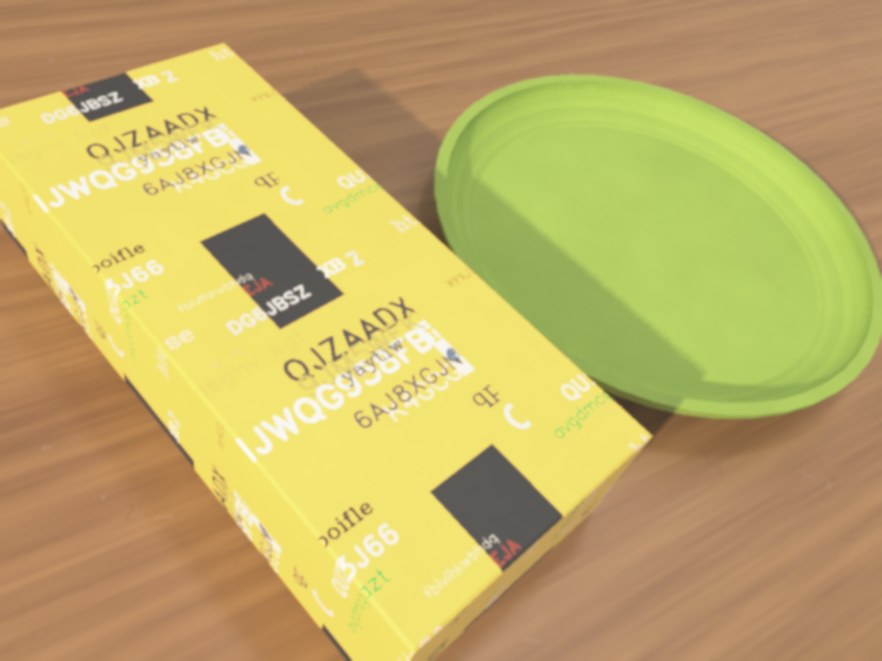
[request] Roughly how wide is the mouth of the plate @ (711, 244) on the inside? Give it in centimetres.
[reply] 18.6 cm
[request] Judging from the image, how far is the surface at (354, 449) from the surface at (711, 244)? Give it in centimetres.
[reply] 21.8 cm
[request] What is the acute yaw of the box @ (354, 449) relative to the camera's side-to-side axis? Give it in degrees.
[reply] 47°
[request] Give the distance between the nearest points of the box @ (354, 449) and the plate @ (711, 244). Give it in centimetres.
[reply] 1.9 cm
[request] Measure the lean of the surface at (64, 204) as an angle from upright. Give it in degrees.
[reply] 90°
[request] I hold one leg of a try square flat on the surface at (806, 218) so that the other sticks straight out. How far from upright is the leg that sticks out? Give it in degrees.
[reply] 36°
